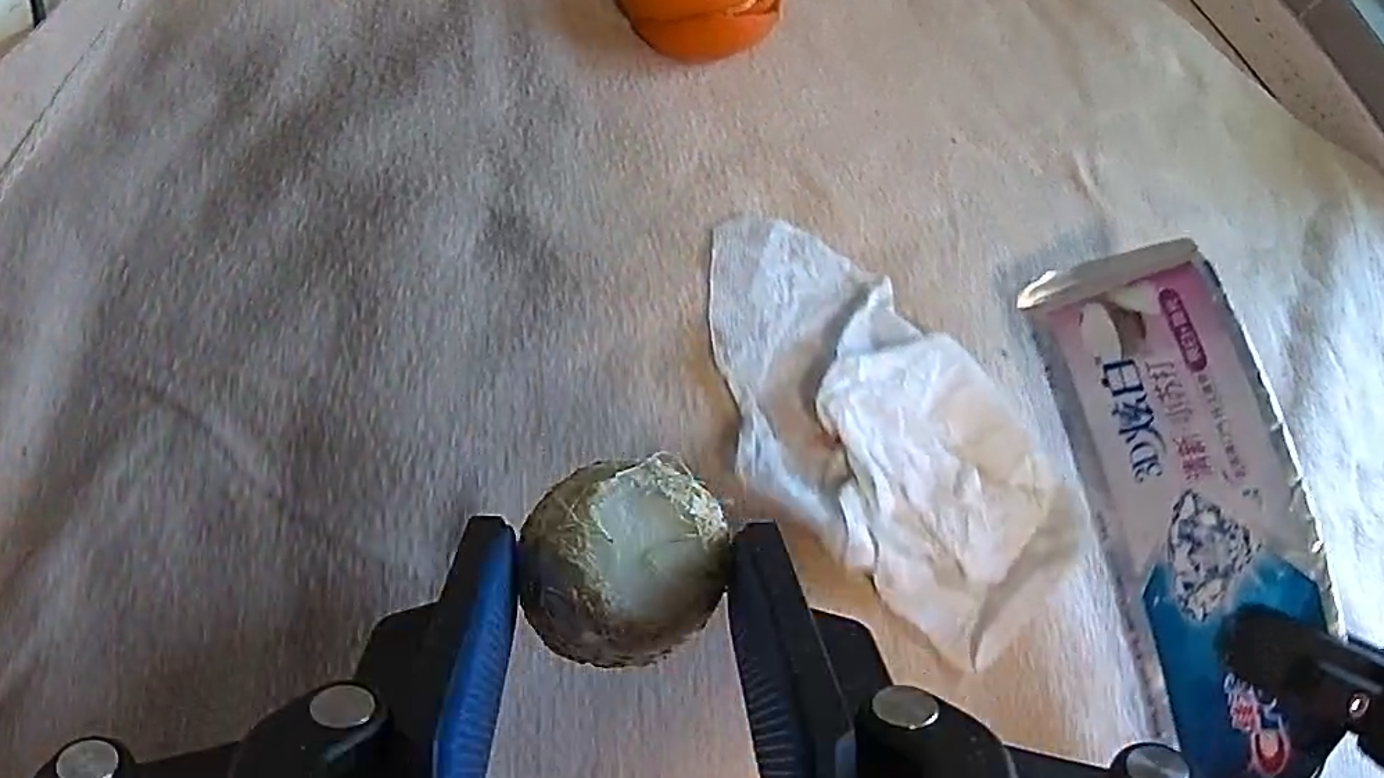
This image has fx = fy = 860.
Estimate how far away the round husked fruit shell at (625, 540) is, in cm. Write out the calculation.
True size ≈ 2.8 cm
Opposite edges: (625, 461), (625, 667)
Apparent size = 667 - 461 = 206 px
Depth = focal length × true size / apparent size = 860 × 2.8 / 206 = 11.7 cm
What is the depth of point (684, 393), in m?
0.189
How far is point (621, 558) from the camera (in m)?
0.108
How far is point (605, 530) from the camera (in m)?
0.110
